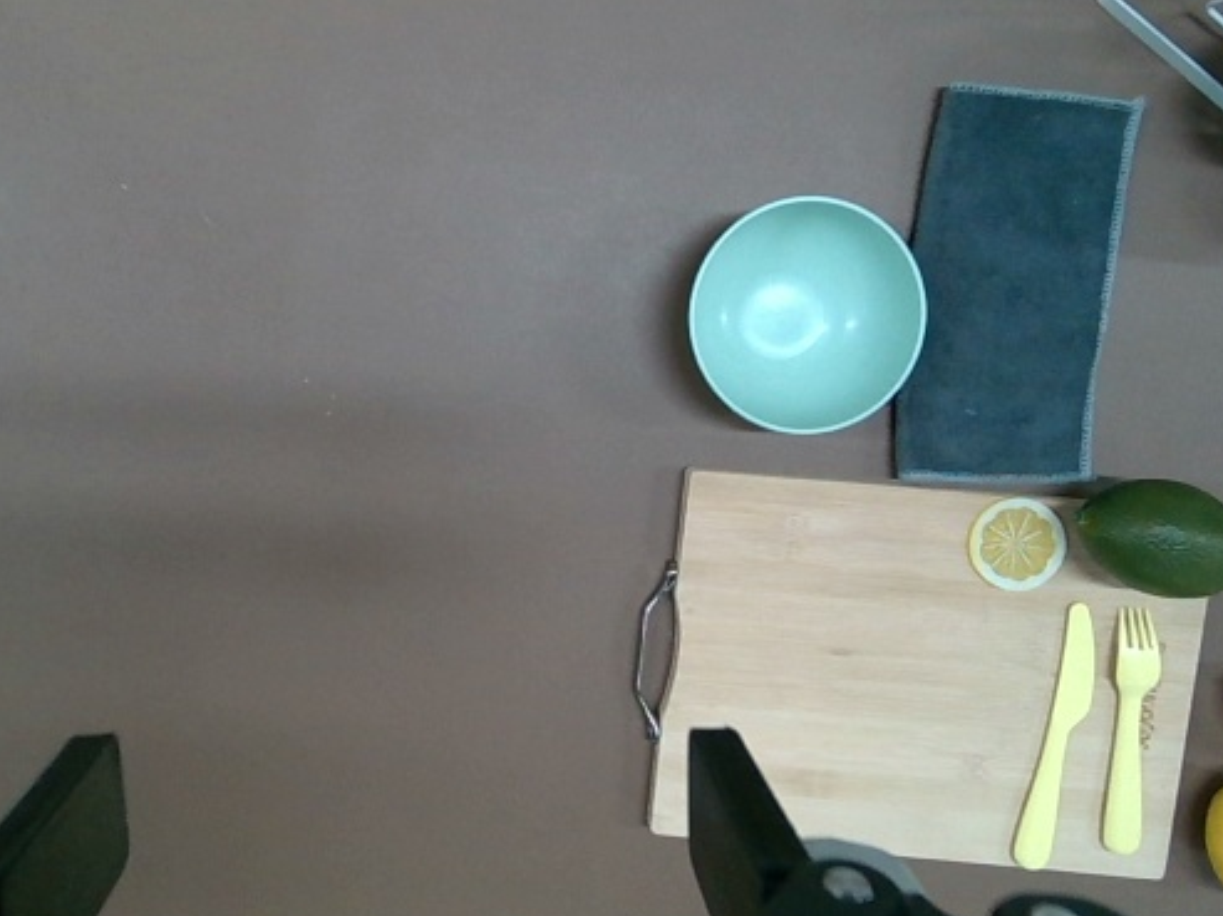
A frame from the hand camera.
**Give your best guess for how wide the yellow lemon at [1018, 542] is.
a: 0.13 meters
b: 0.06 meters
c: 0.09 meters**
b

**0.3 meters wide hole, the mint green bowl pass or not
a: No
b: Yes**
b

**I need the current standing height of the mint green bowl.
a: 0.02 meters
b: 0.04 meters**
b

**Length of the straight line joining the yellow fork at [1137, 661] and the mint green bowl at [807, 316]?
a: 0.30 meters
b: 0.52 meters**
a

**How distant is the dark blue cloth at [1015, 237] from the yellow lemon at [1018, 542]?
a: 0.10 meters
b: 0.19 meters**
b

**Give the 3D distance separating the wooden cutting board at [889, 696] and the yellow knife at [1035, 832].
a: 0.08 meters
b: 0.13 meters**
b

